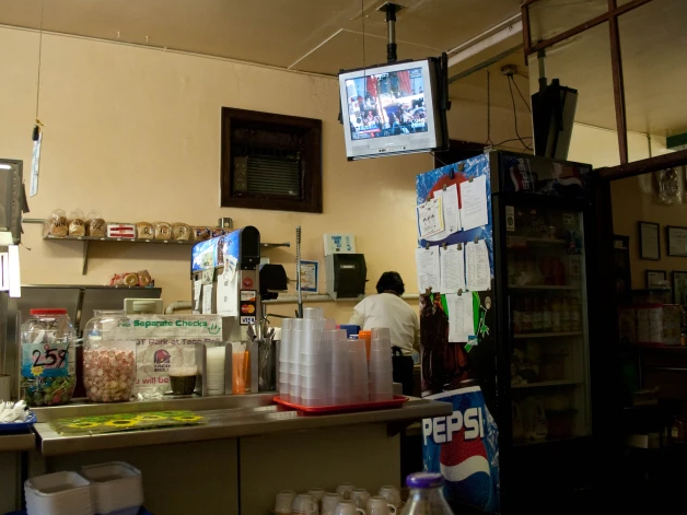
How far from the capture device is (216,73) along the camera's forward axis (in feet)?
19.6

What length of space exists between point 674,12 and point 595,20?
50 centimetres

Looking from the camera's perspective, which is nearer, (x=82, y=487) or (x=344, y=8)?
(x=82, y=487)

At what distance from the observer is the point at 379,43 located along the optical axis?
5.80m

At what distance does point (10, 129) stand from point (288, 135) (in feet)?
8.18

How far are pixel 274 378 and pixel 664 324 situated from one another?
3.56 meters

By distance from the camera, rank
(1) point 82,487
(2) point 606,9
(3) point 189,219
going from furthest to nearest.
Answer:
(3) point 189,219
(2) point 606,9
(1) point 82,487

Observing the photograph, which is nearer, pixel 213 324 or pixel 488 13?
pixel 213 324

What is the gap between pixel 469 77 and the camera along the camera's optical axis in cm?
660

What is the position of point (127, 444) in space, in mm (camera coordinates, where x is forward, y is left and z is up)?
(1862, 621, -537)

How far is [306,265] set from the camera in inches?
245

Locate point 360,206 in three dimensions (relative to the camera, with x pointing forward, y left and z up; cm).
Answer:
(660, -17, 52)

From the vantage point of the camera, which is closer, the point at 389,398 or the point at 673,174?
the point at 389,398

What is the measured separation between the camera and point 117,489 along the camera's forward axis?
6.27ft

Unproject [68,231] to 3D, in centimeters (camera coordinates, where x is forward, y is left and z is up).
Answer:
(502, 215, 20)

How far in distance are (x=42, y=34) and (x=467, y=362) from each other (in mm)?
4279

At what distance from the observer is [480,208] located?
168 inches

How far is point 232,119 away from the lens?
601 centimetres

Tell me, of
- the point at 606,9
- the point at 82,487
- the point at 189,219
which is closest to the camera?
the point at 82,487

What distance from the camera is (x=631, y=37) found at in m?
4.73

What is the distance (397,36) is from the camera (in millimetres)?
5738

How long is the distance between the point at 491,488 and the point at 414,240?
323 cm

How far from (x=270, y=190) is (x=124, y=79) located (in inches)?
64.7
